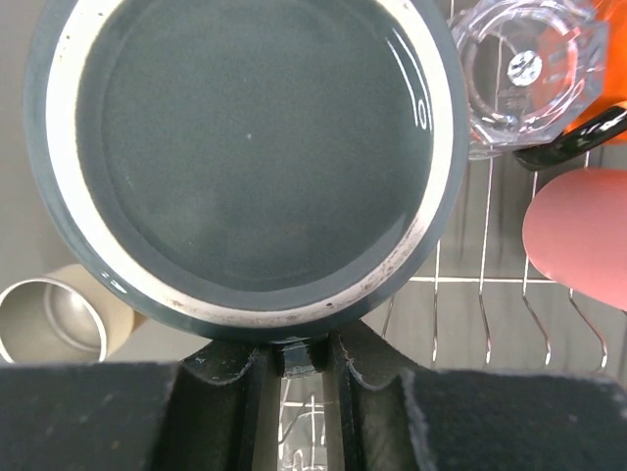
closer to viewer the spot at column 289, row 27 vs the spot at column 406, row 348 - the spot at column 289, row 27
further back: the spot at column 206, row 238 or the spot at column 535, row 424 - the spot at column 206, row 238
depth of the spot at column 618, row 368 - 30.0 centimeters
